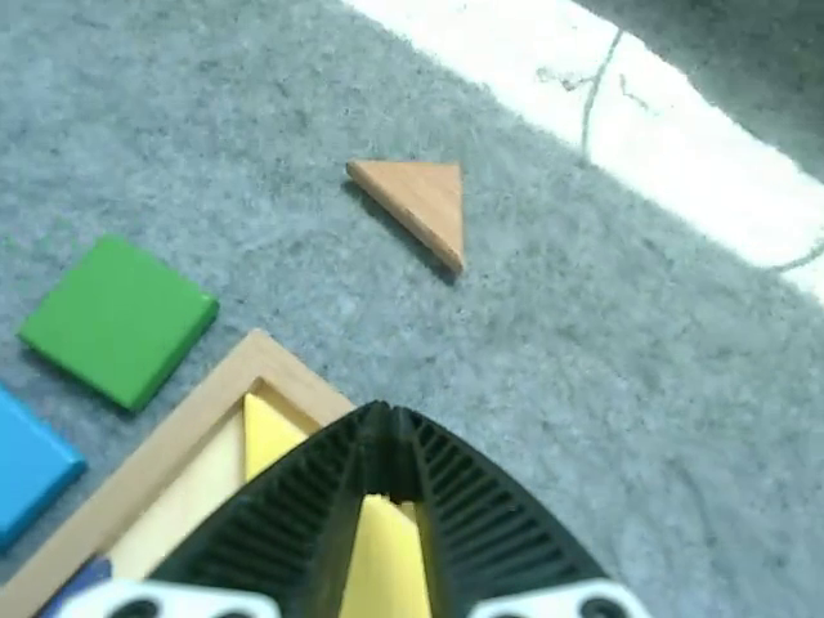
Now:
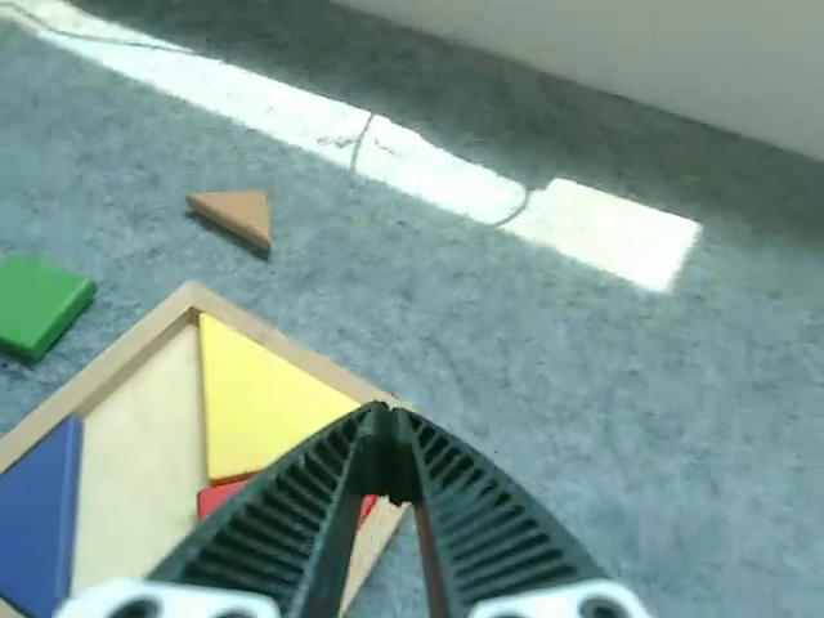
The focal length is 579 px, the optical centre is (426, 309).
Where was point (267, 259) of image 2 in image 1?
[452, 283]
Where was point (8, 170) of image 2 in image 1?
[100, 74]
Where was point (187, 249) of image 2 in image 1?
[342, 246]
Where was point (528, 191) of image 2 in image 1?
out of view
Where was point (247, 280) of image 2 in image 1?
[423, 315]
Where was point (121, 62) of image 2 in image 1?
out of view
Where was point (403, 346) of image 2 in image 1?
[635, 470]
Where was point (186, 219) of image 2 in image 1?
[343, 193]
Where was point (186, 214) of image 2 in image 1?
[344, 184]
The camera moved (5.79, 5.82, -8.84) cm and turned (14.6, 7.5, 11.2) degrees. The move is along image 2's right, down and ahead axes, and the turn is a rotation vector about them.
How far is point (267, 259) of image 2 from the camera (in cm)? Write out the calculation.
Match in image 1: (452, 283)
Lens distortion: small
Without the rotation = (452, 283) rotated by (-14.6, -7.5, -11.2) degrees = (385, 435)
Parallax in y = 435 - 259 = 176 px
Pixels from centre = 435 - 309 = 126 px
Depth = (focal length * move down - pixels from centre * move ahead) / parallax = (579 * 5.82 - 126 * (-8.84)) / 176 = (3369.78 - (-1113.84)) / 176 = 4483.62 / 176 = 25.5 cm
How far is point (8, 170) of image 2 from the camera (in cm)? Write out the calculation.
Match in image 1: (100, 74)
Lens distortion: small
Without the rotation = (100, 74) rotated by (-14.6, -7.5, -11.2) degrees = (-13, 295)
Parallax in y = 295 - 170 = 125 px
Pixels from centre = 295 - 309 = -14 px
Depth = (focal length * move down - pixels from centre * move ahead) / parallax = (579 * 5.82 - (-14) * (-8.84)) / 125 = (3369.78 - 123.76) / 125 = 3246.02 / 125 = 26.0 cm
